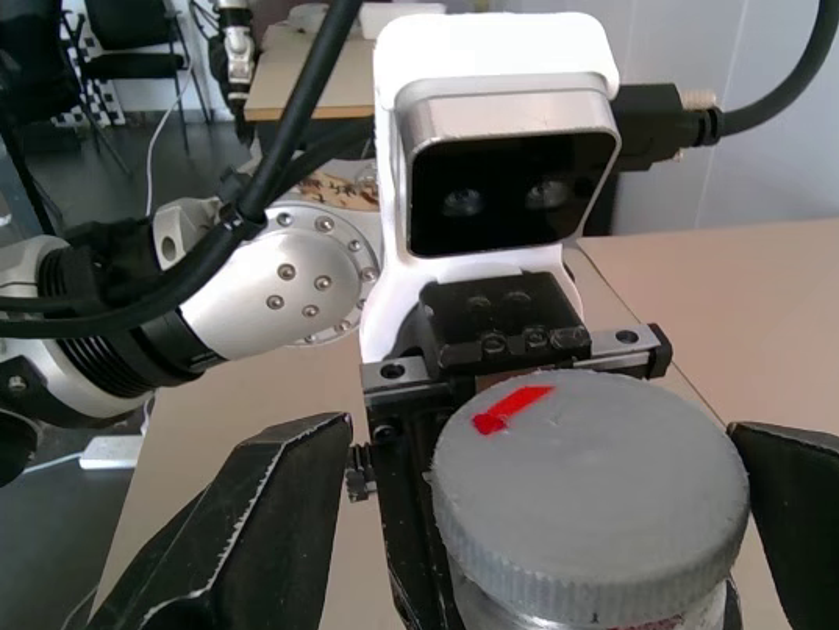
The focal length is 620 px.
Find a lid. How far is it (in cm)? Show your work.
Position in the image: (589, 485)
Opposite edges: (435, 497), (747, 497)
Size in pixels = 747 − 435 = 312 px
Real size ≈ 4.4 cm
Depth = focal length × real size / size in pixels = 620 × 4.4 / 312 = 8.7 cm
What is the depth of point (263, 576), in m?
0.07
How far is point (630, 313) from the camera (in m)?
0.56
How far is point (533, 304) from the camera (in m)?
0.15
